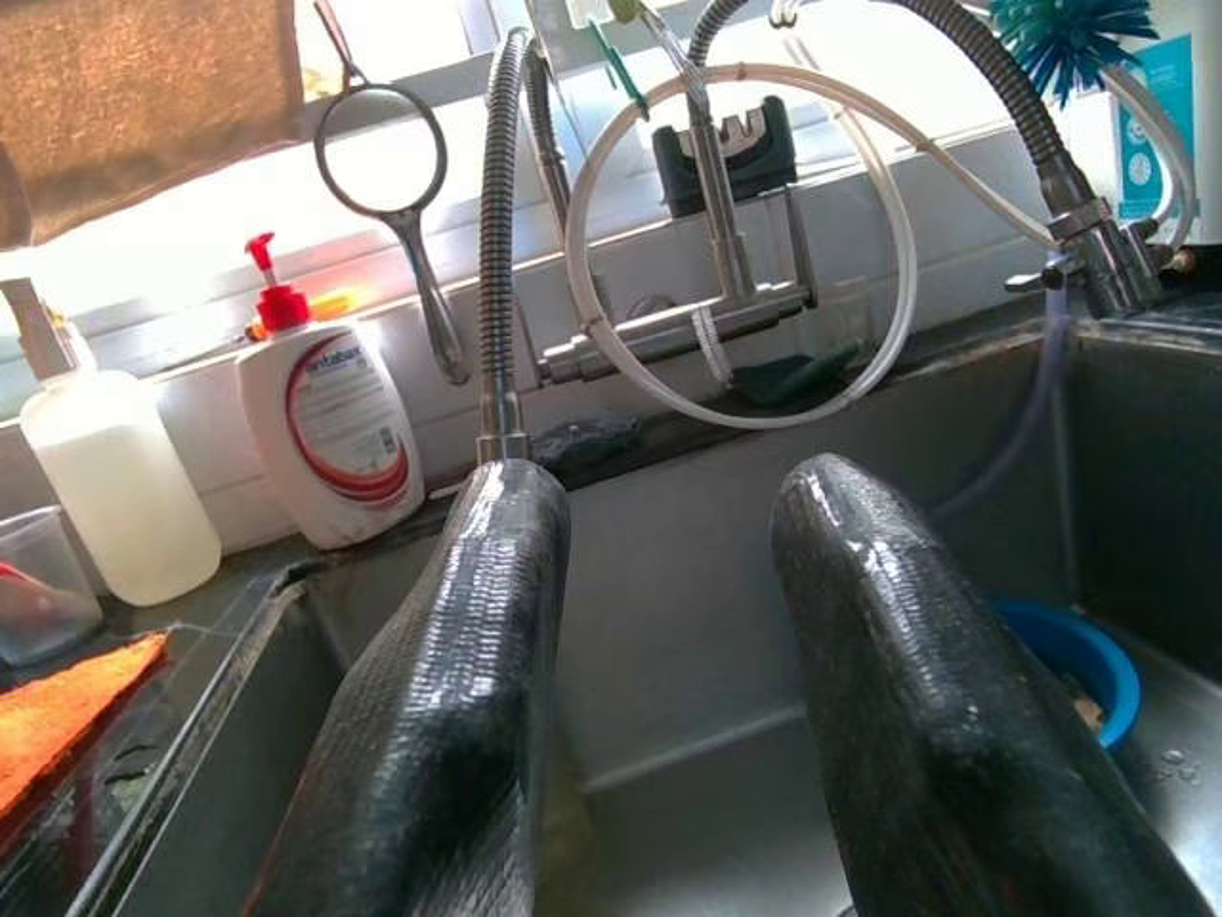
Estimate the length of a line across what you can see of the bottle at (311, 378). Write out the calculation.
True span ≈ 19.2 cm
Edges: (259, 238), (370, 535)
Span in the image = √((370 - 259)² + (535 - 238)²) = 317 px
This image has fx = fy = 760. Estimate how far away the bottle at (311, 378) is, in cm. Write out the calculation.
Distance = focal length · true span / span in the image = 760 · 19.2 / 317 = 46.0 cm
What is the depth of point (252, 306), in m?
0.57
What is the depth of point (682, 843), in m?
0.48
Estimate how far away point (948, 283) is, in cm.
55.9
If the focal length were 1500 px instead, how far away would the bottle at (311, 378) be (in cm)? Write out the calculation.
Distance = focal length · true span / span in the image = 1500 · 19.2 / 317 = 90.9 cm
